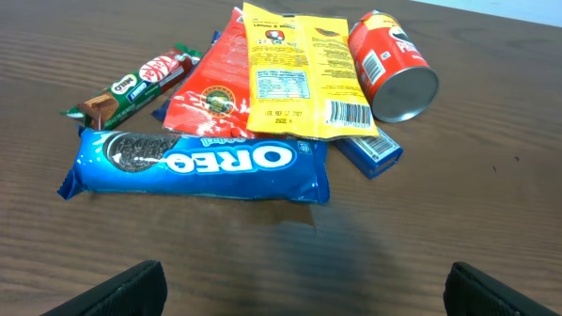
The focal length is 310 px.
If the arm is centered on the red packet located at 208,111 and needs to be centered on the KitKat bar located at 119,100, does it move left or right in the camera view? left
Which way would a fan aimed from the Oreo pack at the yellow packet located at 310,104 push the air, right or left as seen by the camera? right
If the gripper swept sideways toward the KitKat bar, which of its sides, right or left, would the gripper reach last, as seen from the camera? left
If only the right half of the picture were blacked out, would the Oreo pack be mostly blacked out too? no
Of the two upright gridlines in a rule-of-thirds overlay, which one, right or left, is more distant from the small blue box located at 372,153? left
